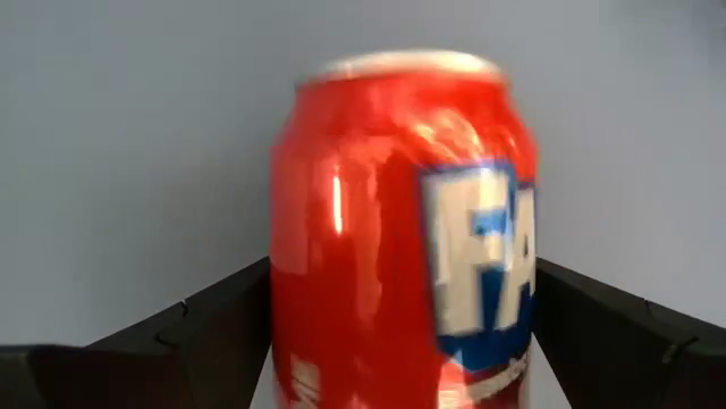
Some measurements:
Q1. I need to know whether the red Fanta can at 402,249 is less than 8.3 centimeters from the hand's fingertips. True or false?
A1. True.

